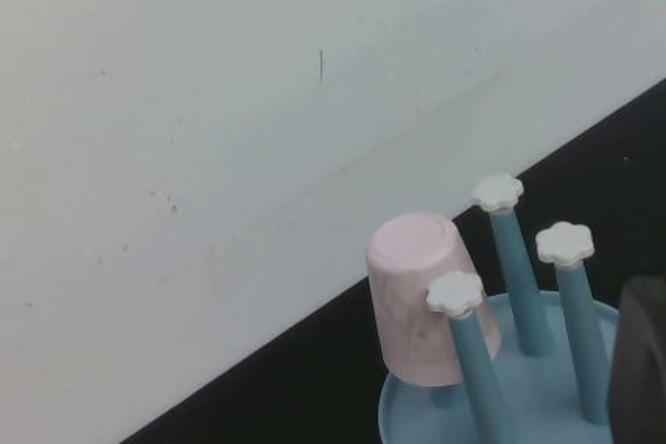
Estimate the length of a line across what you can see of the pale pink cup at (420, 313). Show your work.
True size ≈ 10.4 cm
Endpoints: (420, 214), (420, 385)
Size in the image = 385 - 214 = 171 px
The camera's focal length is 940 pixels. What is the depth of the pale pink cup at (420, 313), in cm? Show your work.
Depth = focal length * true size / size in the image = 940 * 10.4 / 171 = 57.2 cm
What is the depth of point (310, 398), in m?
0.67
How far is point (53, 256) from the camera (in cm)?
63.0
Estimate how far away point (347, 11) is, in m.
0.70
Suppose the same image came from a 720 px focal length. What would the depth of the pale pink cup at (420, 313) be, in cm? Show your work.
Depth = focal length * true size / size in the image = 720 * 10.4 / 171 = 43.8 cm
